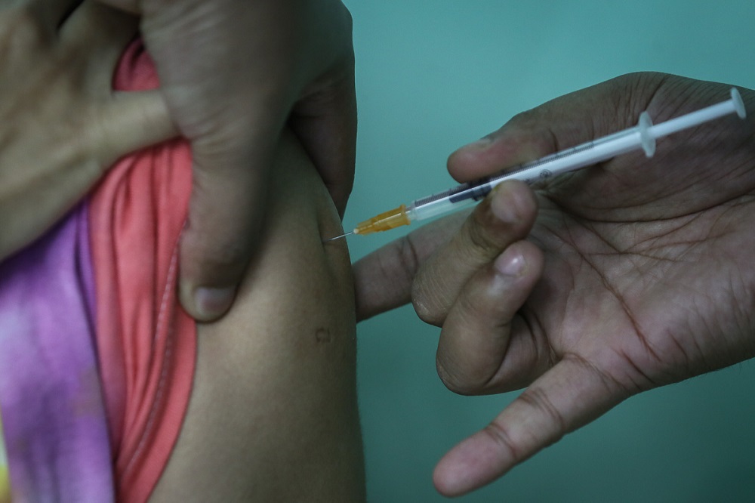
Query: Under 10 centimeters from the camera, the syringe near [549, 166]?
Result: no
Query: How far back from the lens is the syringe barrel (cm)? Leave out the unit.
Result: 29.9
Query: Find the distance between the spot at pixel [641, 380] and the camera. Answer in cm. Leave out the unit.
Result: 30.1
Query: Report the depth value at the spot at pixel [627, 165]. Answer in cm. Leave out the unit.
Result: 31.2
